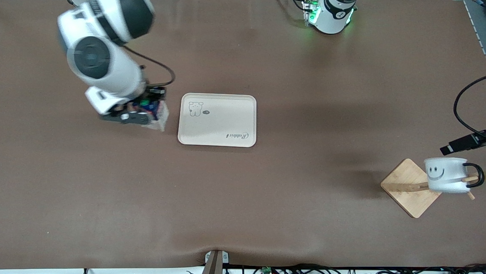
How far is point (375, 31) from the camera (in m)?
1.274
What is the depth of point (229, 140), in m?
1.096
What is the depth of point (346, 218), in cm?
99.3
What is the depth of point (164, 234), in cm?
99.0
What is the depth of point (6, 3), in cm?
136.0
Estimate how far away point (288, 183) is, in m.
1.036
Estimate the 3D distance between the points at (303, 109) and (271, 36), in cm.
37.6
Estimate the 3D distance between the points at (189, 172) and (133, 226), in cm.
27.1
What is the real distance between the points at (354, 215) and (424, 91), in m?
0.616
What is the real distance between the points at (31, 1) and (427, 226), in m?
1.928
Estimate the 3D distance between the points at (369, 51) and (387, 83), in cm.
16.2
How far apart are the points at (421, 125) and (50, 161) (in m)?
1.460
